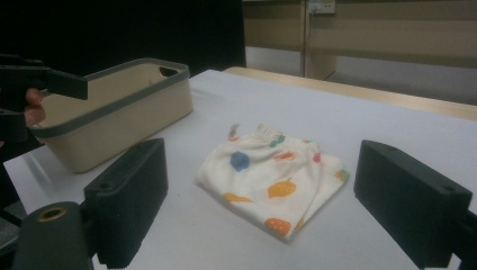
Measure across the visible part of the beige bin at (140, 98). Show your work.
Real size: about 24.6 cm
Edge pixels: (45, 143), (188, 72)
Size in the image = sqrt((188 - 45)^2 + (143 - 72)^2) = 160 px
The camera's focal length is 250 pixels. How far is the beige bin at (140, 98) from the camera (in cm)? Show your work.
Distance from the camera = focal length * real size / size in the image = 250 * 24.6 / 160 = 38.4 cm
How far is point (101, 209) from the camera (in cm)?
6.1
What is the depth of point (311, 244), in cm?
23.7
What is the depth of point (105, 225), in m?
0.062
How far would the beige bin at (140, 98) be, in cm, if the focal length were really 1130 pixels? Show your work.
Distance from the camera = focal length * real size / size in the image = 1130 * 24.6 / 160 = 173.7 cm
